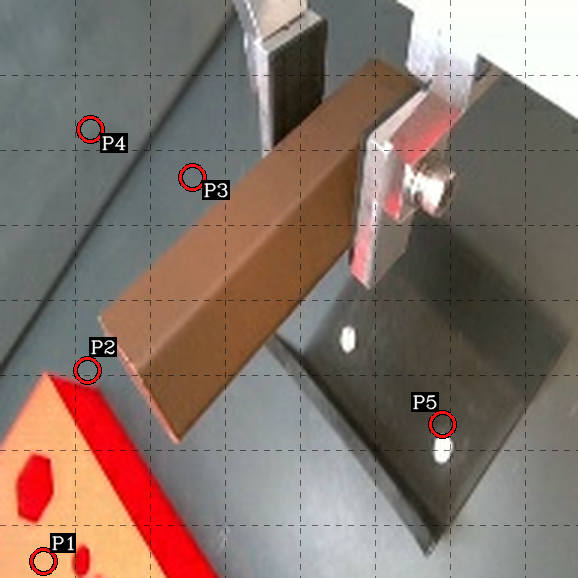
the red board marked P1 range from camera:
29.8 cm
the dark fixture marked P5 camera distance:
26.9 cm
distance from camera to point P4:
39.2 cm
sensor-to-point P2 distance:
38.4 cm
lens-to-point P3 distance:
38.7 cm
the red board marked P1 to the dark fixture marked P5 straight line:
26.0 cm
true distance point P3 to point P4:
9.0 cm
